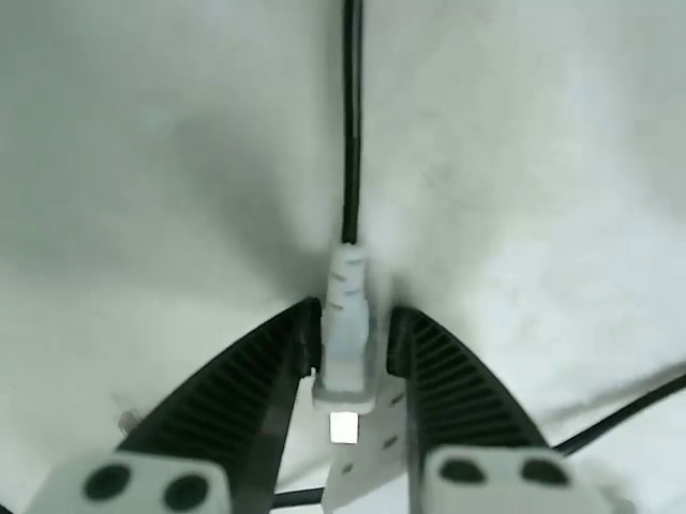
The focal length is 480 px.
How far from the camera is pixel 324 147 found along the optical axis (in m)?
0.099

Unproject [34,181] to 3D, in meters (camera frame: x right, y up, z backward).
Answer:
(-0.072, 0.017, -0.110)

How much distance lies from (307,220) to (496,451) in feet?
0.199

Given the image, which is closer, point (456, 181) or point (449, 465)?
point (449, 465)

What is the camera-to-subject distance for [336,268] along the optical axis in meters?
0.114

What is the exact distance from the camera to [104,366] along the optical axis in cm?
14.5

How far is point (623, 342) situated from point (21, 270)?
6.12 inches

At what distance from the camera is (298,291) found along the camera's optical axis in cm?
12.2

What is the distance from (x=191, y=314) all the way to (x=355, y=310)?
0.045 meters

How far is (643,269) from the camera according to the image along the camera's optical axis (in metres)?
0.110

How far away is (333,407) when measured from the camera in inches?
5.04

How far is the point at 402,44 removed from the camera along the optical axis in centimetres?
8.8

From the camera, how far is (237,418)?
0.300 feet

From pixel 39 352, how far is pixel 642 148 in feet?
0.542

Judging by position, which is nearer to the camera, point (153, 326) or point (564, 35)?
point (564, 35)

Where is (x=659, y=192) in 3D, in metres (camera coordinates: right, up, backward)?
(0.063, 0.013, -0.099)

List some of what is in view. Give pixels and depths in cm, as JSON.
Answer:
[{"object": "white plug", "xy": [345, 281], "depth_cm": 11.5}]
